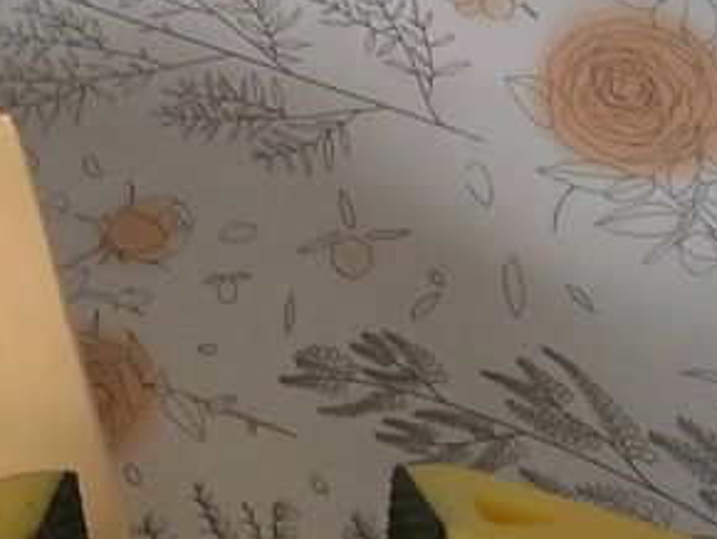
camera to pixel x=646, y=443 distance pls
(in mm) 204 mm.
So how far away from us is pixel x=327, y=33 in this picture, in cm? 23.7 cm.
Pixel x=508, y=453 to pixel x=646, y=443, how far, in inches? 1.1 in.
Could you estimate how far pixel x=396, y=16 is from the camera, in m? 0.239 m.
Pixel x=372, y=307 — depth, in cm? 21.3 cm.
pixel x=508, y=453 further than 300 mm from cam No.
